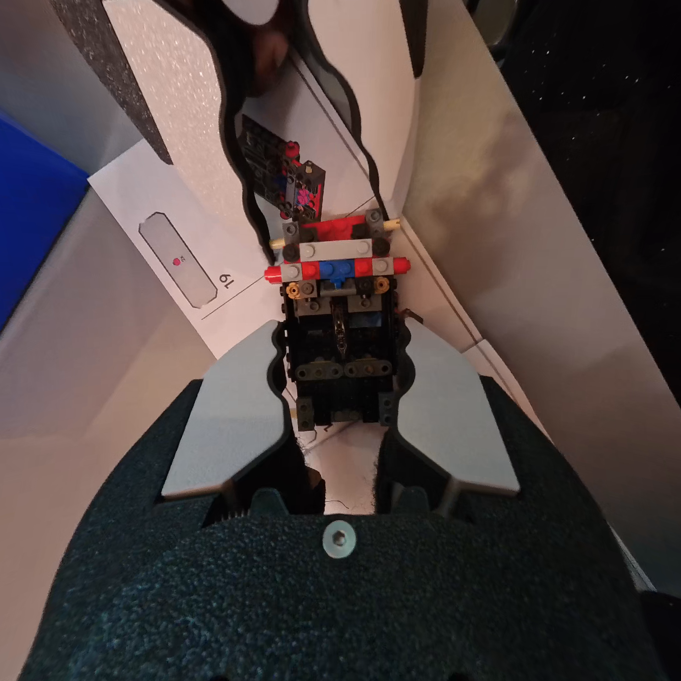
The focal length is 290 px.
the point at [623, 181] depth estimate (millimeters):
159
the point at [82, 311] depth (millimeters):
163
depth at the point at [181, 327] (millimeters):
162
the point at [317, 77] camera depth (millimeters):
147
